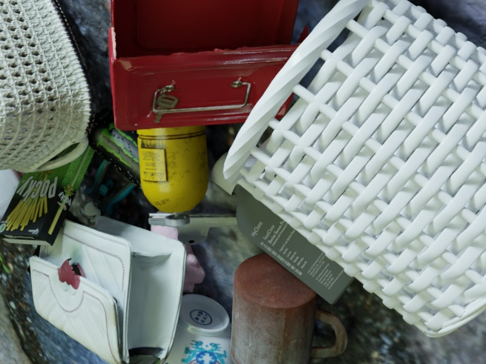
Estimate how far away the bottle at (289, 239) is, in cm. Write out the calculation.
Opposite edges: (212, 171), (340, 297)
Real size ~ 17.8 cm
Size in the image = sqrt((340 - 212)**2 + (297 - 171)**2) = 180 px
Focal length ~ 680 px
Distance from the camera = focal length * real size / size in the image = 680 * 17.8 / 180 = 67.2 cm
